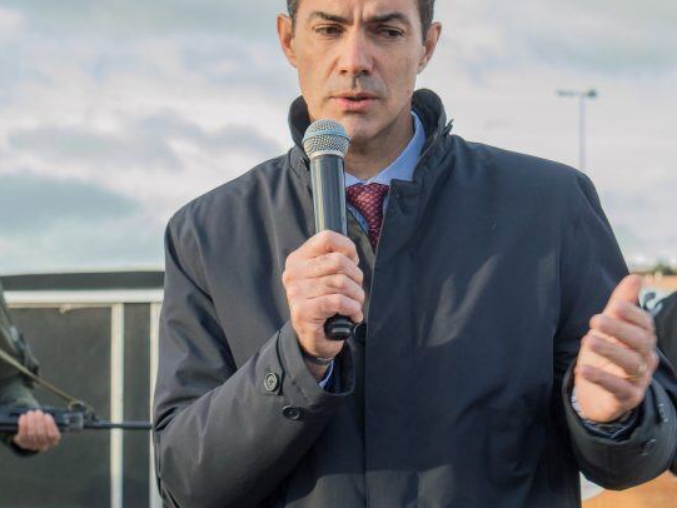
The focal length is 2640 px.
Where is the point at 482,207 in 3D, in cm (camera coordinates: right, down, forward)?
(25, -8, 456)

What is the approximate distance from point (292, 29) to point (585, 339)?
1269 mm

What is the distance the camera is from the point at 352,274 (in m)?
3.80

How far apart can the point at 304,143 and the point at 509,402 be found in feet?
1.89

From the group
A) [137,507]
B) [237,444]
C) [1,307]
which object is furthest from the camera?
[137,507]

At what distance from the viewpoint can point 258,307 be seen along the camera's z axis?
14.7 feet

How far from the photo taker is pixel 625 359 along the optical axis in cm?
386

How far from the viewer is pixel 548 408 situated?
4.36m

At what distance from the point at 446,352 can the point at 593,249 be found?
0.45m

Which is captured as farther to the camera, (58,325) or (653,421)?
(58,325)

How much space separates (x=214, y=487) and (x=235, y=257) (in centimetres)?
52

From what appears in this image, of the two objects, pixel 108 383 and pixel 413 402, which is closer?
pixel 413 402

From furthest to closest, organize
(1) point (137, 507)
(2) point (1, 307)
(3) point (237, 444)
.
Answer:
(1) point (137, 507), (2) point (1, 307), (3) point (237, 444)

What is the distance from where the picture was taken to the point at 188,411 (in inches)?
173

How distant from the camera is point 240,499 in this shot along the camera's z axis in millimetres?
4266

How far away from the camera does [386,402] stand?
167 inches

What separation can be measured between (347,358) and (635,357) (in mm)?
533

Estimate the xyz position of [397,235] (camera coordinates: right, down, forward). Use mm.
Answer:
(98, -30, 4410)

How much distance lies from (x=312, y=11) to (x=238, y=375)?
798 millimetres

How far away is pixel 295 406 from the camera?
159 inches

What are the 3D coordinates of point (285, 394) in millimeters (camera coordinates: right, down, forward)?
(-81, 216, 4053)

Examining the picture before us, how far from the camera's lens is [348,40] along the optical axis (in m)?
4.61

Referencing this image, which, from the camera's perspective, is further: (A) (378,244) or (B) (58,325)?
(B) (58,325)
